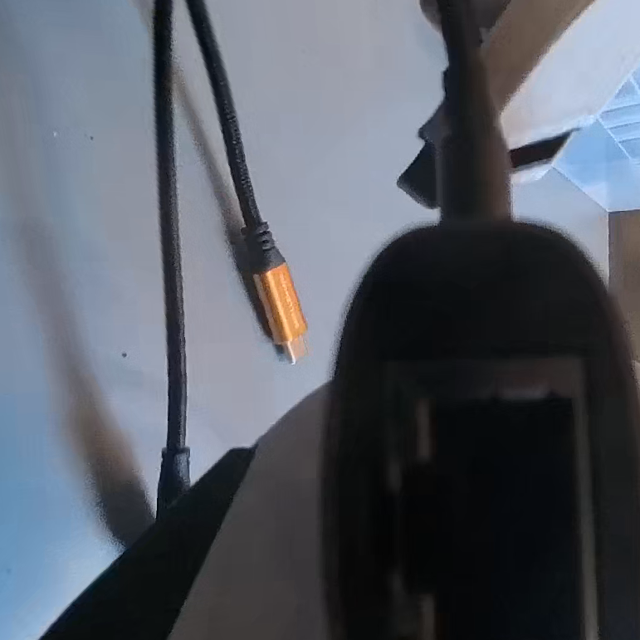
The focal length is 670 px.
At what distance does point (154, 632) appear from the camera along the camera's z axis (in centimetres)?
7.4

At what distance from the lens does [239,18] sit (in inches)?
8.21

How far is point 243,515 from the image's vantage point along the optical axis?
3.42 inches

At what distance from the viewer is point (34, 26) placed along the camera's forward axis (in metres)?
0.160

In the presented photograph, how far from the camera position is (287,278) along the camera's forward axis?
194 millimetres
